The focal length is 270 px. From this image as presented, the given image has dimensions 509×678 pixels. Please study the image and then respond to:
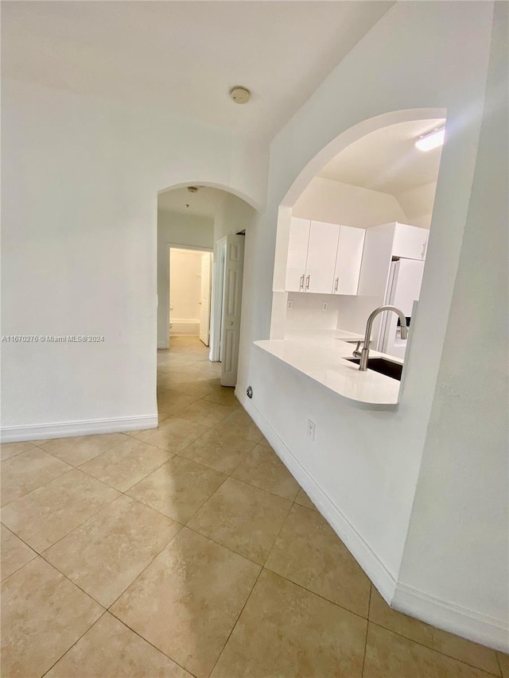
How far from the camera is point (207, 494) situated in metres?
1.91

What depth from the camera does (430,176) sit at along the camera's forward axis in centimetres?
279

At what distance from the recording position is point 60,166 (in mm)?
2160

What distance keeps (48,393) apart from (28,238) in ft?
4.29

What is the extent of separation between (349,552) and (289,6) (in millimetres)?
2873

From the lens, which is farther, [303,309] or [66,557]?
[303,309]

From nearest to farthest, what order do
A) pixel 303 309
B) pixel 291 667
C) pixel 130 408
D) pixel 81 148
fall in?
pixel 291 667 < pixel 81 148 < pixel 130 408 < pixel 303 309

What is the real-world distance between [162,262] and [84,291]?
363 cm

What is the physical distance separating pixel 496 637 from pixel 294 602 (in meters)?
0.85

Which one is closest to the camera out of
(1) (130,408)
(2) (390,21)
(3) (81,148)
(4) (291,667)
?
(4) (291,667)

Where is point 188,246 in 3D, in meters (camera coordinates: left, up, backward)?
(1.41, 1.98, -5.84)

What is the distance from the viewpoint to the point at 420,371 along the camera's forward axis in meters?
1.18

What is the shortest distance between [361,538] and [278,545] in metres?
0.46

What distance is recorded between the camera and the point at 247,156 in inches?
102

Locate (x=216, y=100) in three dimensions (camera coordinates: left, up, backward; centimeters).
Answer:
(29, 183, -208)

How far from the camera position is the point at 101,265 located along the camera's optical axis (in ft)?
7.79

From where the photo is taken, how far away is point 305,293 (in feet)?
10.3

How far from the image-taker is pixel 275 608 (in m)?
1.24

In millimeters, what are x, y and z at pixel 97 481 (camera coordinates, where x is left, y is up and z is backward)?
(1146, -1039, -1981)

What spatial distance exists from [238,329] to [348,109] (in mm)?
2810

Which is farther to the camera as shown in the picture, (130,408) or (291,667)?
(130,408)

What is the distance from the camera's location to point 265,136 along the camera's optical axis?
252 cm

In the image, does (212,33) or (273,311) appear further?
(273,311)
